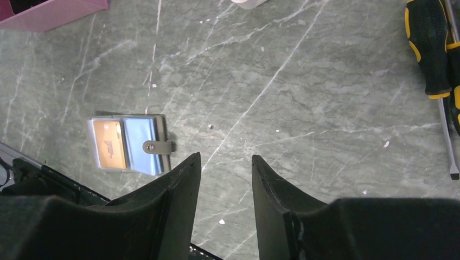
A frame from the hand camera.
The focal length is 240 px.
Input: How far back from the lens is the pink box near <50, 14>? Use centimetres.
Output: About 36.1 centimetres
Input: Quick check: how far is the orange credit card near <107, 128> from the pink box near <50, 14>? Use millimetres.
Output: About 193 millimetres
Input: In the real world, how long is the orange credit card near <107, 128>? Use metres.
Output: About 0.084 metres
